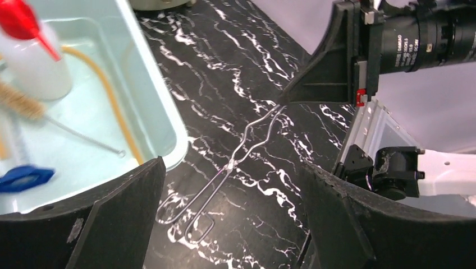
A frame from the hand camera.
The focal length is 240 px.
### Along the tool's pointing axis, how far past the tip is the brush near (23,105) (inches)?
Approx. 5.5 inches.

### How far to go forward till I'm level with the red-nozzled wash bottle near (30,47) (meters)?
About 0.152 meters along the axis.

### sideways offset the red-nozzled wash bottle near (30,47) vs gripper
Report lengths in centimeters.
Maybe 21.2 centimeters left.

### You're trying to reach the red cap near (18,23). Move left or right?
For the red cap near (18,23), it's left.

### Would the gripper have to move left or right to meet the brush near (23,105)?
I'm going with left.

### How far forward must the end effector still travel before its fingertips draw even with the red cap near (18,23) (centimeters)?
It's 14.7 centimeters.

